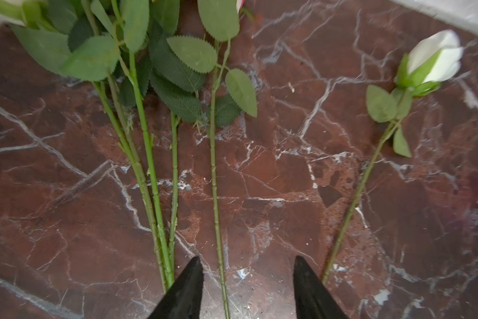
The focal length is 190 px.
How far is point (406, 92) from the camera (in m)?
0.24
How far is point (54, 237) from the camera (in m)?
0.18
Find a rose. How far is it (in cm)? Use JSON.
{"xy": [430, 65], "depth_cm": 22.5}
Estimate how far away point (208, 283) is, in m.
0.20
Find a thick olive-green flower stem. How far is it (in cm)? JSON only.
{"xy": [226, 55], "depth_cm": 19.0}
